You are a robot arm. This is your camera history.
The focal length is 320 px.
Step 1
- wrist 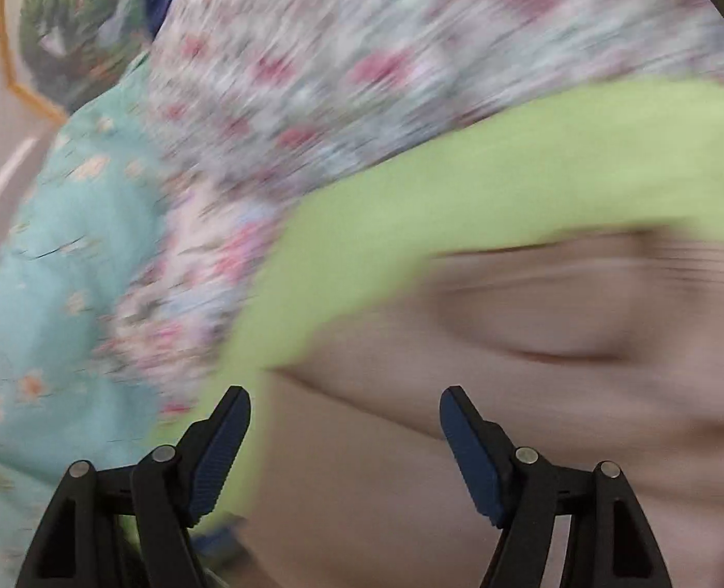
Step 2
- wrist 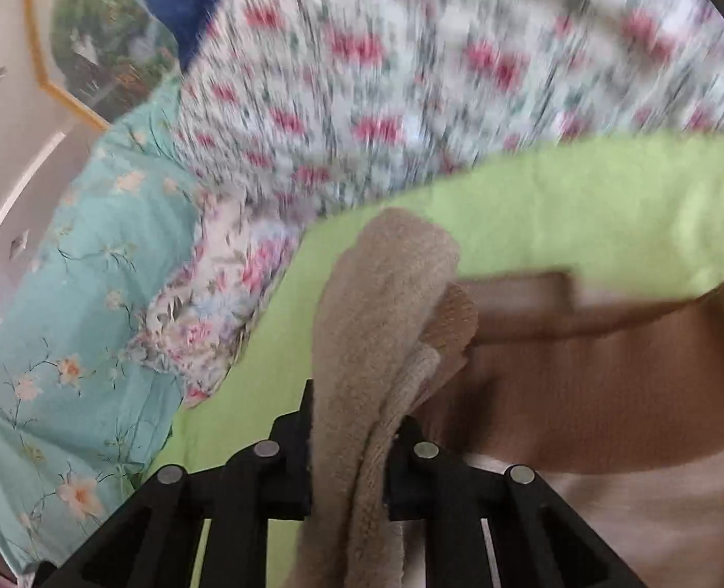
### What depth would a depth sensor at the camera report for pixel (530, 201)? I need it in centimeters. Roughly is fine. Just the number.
23

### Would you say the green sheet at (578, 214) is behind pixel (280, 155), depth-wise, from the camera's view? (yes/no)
No

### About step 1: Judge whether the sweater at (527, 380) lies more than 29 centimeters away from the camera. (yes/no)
No

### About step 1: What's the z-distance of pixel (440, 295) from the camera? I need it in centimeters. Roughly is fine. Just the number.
19

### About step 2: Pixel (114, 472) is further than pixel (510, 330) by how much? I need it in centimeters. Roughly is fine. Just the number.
24

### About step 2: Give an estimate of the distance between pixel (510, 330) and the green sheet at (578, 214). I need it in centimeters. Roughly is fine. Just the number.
11

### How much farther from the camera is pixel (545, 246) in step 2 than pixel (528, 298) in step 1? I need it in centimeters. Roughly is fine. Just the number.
6

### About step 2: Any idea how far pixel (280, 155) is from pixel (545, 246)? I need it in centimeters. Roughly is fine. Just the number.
34

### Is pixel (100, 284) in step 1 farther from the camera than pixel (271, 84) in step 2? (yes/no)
Yes

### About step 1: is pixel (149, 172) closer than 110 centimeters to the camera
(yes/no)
Yes

